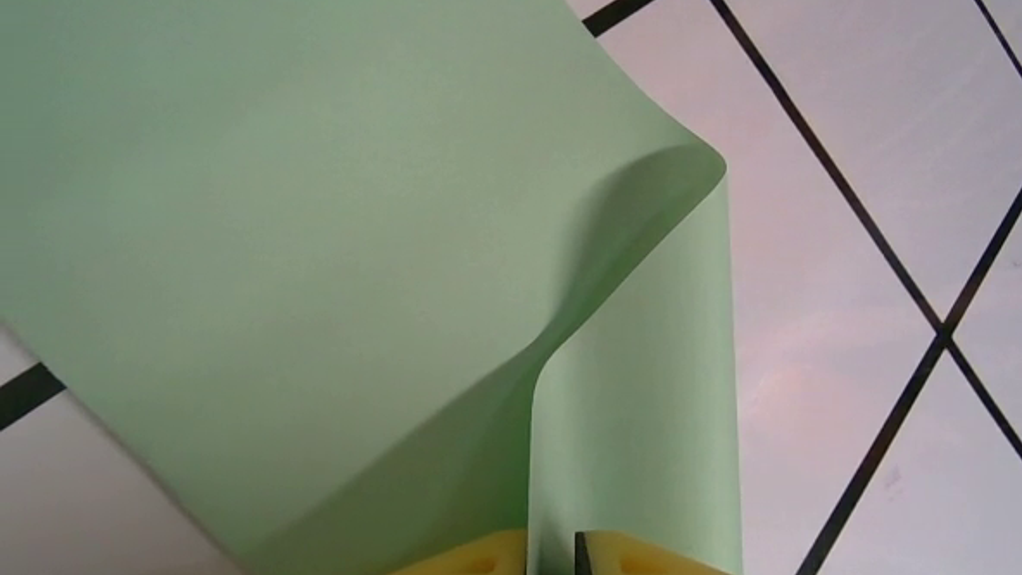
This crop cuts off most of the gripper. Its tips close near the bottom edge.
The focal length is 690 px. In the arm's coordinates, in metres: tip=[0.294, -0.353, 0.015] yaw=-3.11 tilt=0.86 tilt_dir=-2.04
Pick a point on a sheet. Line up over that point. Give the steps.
Sheet: pixel (311, 189)
Spot straight below the gripper: (559, 561)
Gap right in the image ≈ -0.036 m
Gap up in the image ≈ 0.049 m
Image right, in the arm's axes = (cos(yaw), sin(yaw)) = (cos(-3.11), sin(-3.11)) = (-1.000, -0.032)
Image up, in the arm's axes = (-sin(yaw), cos(yaw)) = (0.032, -1.000)
Move = gap right * image right + gap up * image up = -0.036 * (-1.000, -0.032) + 0.049 * (0.032, -1.000) = (0.038, -0.048) m
New position = tip + move = (0.294, -0.353) + (0.038, -0.048) = (0.332, -0.401) m
Length of the move = sqrt(0.038^2 + (-0.048)^2) = 0.061 m
Lined up already (within 0.02 m)? 0.061 >= 0.02, so no
